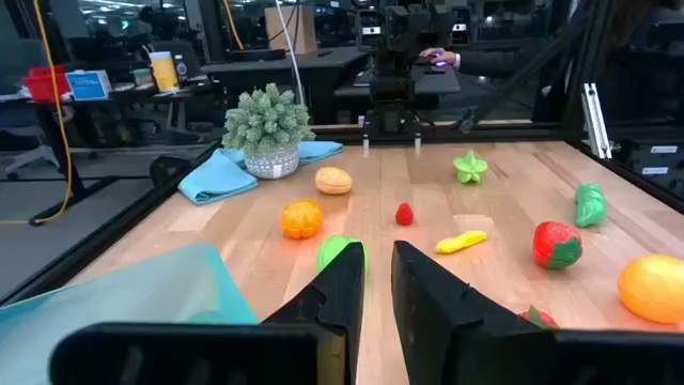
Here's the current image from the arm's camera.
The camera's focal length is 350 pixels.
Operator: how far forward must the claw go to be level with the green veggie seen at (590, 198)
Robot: About 293 mm
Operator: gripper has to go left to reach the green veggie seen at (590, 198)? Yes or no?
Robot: No
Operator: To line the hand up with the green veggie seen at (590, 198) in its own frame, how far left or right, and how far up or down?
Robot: 285 mm to the right; 89 mm down
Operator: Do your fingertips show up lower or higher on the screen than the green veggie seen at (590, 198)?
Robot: Lower
